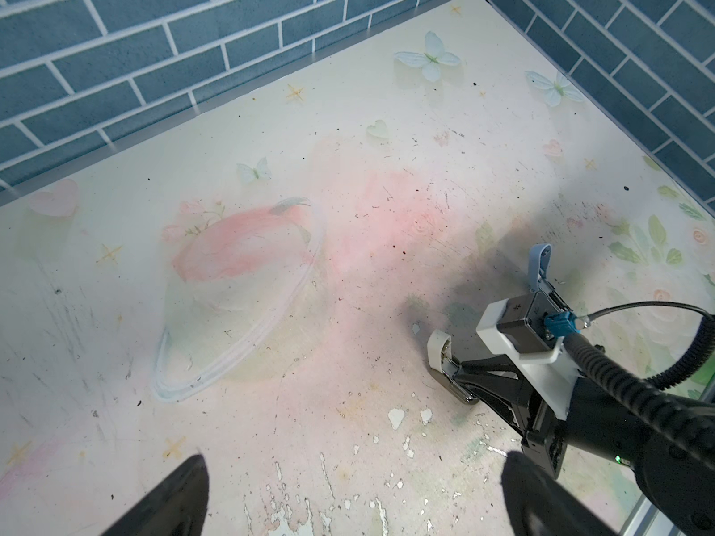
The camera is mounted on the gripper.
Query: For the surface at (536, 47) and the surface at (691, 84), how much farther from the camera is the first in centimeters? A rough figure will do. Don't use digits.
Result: Fifteen centimetres
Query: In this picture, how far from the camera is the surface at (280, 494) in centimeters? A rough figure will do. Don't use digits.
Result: Twenty-nine centimetres
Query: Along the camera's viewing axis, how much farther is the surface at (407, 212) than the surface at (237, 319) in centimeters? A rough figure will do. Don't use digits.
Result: Nine centimetres
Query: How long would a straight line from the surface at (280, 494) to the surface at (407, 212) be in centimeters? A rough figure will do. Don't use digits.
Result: Thirty-five centimetres
